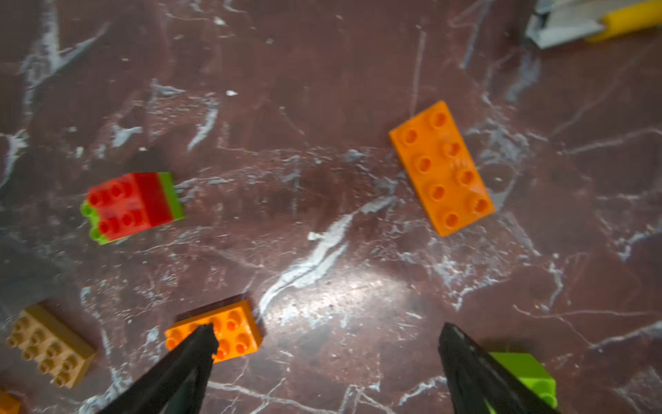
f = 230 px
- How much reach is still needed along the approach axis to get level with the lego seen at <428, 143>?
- 66mm.
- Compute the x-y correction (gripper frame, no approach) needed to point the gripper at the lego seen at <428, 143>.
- Right: 56mm, up: 58mm.
